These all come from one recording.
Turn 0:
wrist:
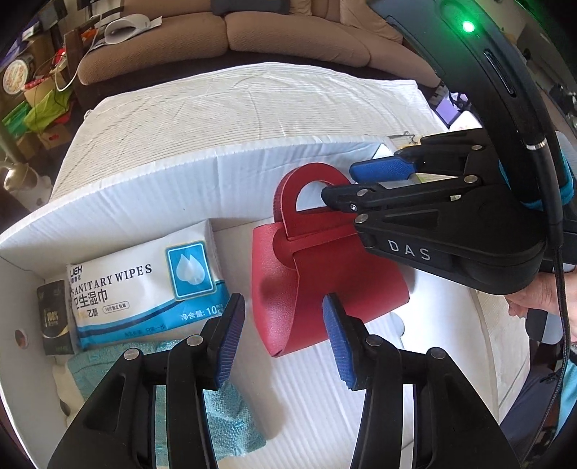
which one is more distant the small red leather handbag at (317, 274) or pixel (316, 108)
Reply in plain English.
Pixel (316, 108) is the more distant one.
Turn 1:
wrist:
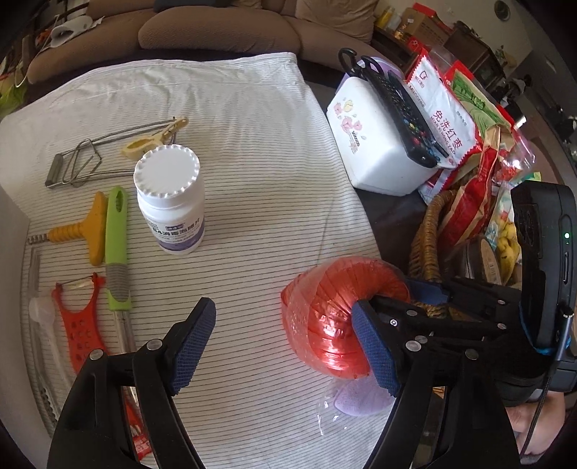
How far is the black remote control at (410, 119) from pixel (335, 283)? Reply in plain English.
Best guess: 22cm.
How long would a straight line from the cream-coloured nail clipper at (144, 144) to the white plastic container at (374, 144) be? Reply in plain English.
26cm or so.
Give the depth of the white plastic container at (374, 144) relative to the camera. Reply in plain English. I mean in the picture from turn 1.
That's 23cm.
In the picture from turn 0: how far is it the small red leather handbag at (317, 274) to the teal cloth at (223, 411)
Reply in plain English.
Somewhere around 13cm.
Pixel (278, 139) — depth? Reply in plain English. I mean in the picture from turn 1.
It's roughly 28cm from the lens.
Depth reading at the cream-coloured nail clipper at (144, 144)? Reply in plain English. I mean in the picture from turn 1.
About 19cm.
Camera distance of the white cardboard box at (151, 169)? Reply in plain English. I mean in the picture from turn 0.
11cm or so.
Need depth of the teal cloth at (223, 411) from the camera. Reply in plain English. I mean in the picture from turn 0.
About 13cm.
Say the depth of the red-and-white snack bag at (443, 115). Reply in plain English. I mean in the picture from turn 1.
Looks like 21cm.
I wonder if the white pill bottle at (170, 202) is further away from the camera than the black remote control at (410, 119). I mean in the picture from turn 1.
No
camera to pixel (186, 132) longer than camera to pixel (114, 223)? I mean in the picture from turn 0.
Yes
